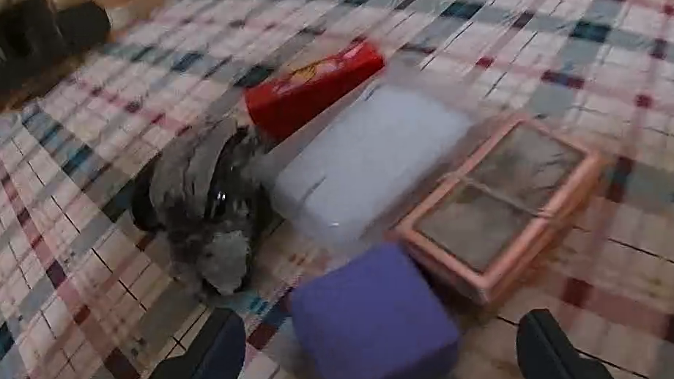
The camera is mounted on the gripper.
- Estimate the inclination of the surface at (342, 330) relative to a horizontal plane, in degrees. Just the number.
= 5
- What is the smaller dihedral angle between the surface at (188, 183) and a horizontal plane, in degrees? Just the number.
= 26
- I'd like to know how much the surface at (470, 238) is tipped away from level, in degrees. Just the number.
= 2
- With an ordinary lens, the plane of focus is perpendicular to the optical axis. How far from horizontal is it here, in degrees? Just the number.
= 46
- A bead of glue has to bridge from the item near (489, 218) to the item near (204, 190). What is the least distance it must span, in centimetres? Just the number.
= 4.9
